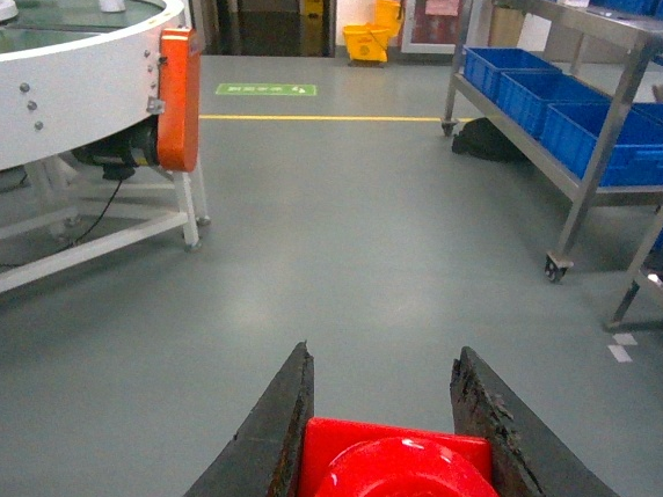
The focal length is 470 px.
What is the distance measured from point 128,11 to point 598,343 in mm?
2095

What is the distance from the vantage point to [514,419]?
0.074 metres

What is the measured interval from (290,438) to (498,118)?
2363 mm

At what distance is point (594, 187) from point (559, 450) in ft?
5.657

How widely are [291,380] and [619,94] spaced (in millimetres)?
1635

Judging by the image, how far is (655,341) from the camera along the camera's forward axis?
1.547 m

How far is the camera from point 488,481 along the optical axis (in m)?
0.076

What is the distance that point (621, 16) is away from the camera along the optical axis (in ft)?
5.105

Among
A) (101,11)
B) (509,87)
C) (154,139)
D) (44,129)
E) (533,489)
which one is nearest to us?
(533,489)

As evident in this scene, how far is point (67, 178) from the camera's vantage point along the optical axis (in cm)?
201.5

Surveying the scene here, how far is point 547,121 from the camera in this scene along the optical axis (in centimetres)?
185.1

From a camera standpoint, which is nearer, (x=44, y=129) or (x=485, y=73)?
(x=44, y=129)

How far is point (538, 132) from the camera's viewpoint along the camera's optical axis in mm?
1948

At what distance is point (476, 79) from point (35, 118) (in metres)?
2.111

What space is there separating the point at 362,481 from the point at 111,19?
1978 millimetres

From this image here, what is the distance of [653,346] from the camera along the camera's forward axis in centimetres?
152.7

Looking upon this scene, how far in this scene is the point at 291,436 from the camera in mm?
69

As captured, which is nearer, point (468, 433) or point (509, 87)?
point (468, 433)

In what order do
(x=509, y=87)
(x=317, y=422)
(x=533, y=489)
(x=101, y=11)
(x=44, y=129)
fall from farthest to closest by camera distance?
(x=509, y=87), (x=101, y=11), (x=44, y=129), (x=317, y=422), (x=533, y=489)

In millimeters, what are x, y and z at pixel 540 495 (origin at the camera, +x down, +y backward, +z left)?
(34, -62, -28)

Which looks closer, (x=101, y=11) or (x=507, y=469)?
(x=507, y=469)

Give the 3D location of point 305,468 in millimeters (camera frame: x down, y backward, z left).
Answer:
(43, -90, 5)

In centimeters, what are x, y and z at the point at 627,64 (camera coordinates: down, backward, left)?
(-53.4, -133.1, -85.6)
